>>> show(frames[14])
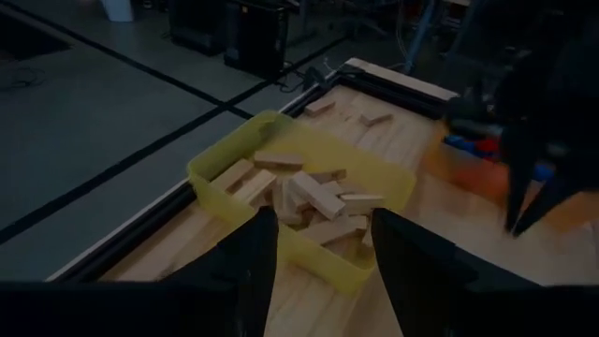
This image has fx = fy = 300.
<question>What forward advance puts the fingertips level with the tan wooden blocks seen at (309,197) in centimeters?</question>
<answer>25 cm in the pointing direction.</answer>
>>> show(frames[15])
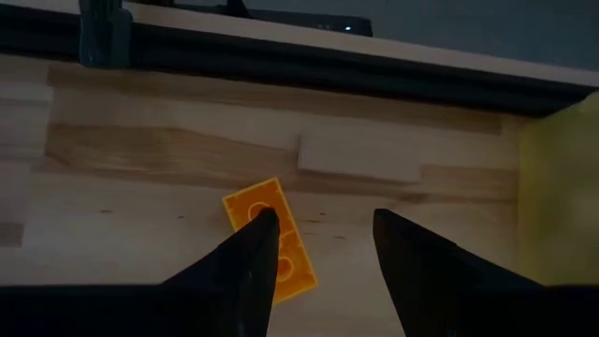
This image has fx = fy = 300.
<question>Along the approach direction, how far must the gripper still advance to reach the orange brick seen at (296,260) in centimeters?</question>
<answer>The orange brick seen at (296,260): 4 cm.</answer>
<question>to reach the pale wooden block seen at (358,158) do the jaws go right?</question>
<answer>Yes</answer>
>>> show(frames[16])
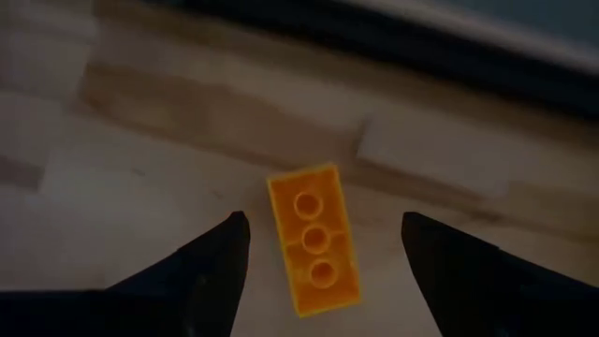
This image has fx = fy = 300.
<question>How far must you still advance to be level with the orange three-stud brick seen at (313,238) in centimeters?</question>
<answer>Approx. 3 cm.</answer>
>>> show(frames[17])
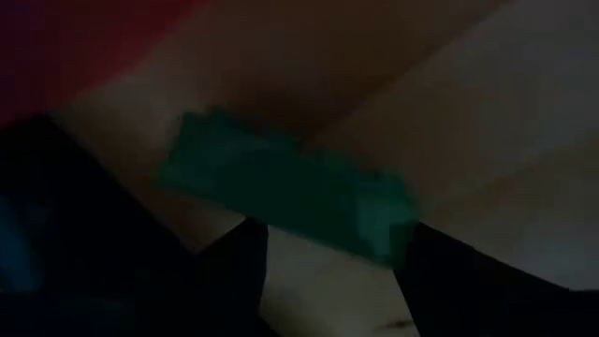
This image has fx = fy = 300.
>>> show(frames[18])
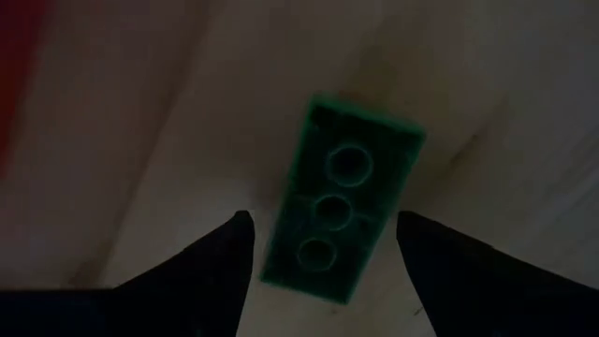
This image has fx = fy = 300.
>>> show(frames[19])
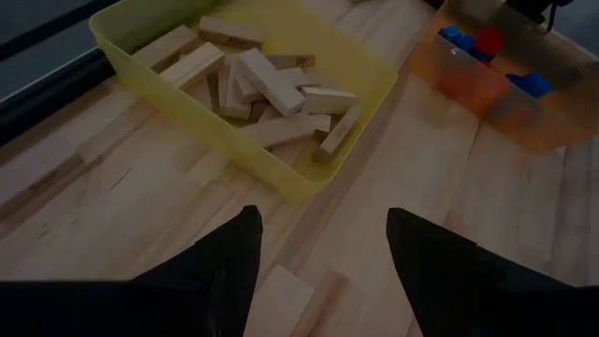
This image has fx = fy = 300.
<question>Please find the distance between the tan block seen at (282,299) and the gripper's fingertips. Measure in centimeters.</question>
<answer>That's about 18 cm.</answer>
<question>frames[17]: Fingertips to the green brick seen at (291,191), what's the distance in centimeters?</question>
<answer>About 3 cm from the green brick seen at (291,191).</answer>
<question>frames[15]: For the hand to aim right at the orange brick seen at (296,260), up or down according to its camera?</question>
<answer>Down, in its own frame.</answer>
